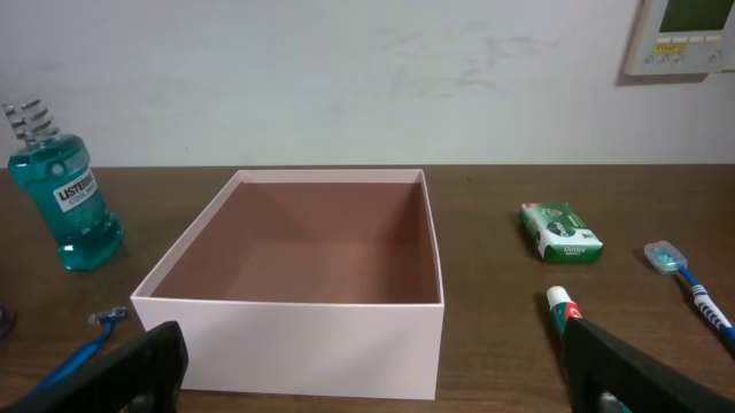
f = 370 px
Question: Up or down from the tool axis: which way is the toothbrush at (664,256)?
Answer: Down

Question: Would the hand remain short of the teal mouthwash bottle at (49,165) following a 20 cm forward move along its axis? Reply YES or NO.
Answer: YES

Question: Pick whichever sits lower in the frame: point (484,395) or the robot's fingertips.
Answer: Point (484,395)

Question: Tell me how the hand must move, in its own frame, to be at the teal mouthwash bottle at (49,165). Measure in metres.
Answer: Left: 0.305 m / down: 0.042 m / forward: 0.265 m

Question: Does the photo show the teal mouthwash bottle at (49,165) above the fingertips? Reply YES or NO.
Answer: YES

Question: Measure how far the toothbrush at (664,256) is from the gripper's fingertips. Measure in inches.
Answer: 16.1 in

